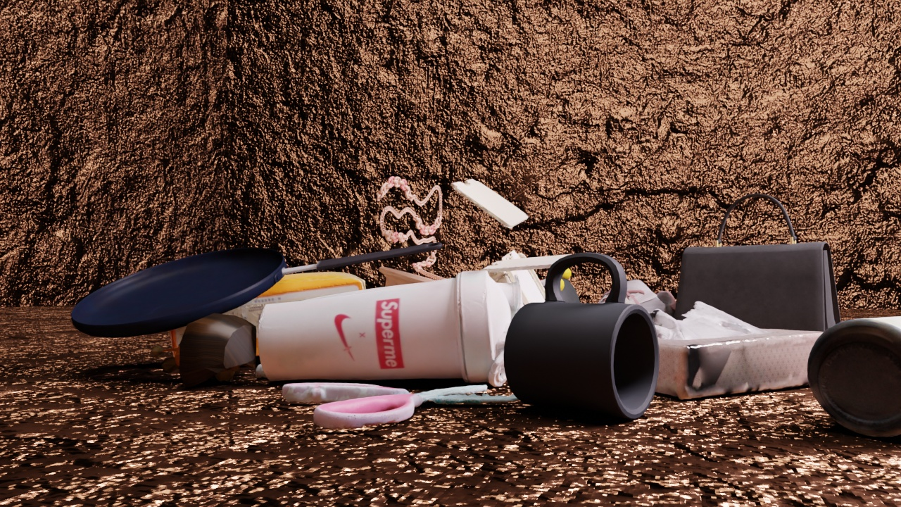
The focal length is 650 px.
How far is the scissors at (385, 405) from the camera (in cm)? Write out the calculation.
Opposite edges: (284, 399), (518, 399)
Actual span across the line of sight ≈ 16.3 cm
Span in the image = 518 − 284 = 234 px
Distance from the camera = focal length × actual span ÷ span in the image = 650 × 16.3 ÷ 234 = 45.3 cm
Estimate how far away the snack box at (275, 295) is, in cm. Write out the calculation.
Opposite edges: (169, 350), (360, 278)
Actual span across the line of sight ≈ 22.7 cm
Span in the image = √((360 − 169)² + (350 − 278)²) = 204 px
Distance from the camera = focal length × actual span ÷ span in the image = 650 × 22.7 ÷ 204 = 72.3 cm
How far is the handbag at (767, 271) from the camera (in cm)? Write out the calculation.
Opposite edges: (681, 262), (832, 263)
Actual span across the line of sight ≈ 18.6 cm
Span in the image = √((832 − 681)² + (263 − 262)²) = 151 px
Distance from the camera = focal length × actual span ÷ span in the image = 650 × 18.6 ÷ 151 = 80.1 cm
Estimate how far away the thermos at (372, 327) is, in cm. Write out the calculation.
Opposite edges: (258, 323), (509, 325)
Actual span across the line of sight ≈ 21.4 cm
Span in the image = √((509 − 258)² + (325 − 323)²) = 251 px
Distance from the camera = focal length × actual span ÷ span in the image = 650 × 21.4 ÷ 251 = 55.4 cm
